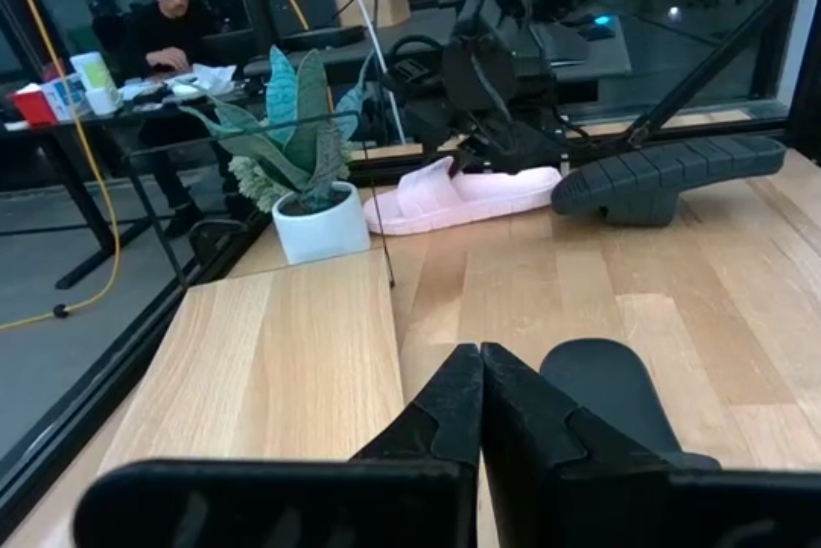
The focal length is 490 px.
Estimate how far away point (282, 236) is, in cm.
52.1
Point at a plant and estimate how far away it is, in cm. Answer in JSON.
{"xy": [289, 157], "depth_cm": 46.9}
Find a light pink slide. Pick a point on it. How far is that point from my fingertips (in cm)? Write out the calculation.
Where the fingertips would meet: at (480, 367), depth: about 11.0 cm
Light pink slide: at (435, 203), depth: about 59.0 cm
Forward = object depth - fingertip depth = 59.0 - 11.0 = 48.0 cm
Right of the fingertips: about -0.9 cm
Down from the fingertips: about -11.2 cm
Distance = sqrt(forward^2 + right^2 + down^2) = sqrt(48.0^2 + (-0.9)^2 + (-11.2)^2) = 49.3 cm
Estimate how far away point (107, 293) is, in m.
2.31
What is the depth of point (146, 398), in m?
0.35
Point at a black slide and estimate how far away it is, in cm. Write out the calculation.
Pixel: (631, 184)
Edges: (555, 210), (783, 156)
Apparent span = sqrt((783 - 555)^2 + (210 - 156)^2) = 234 px
Real span: about 23.1 cm
Depth = focal length * real span / apparent span = 490 * 23.1 / 234 = 48.4 cm
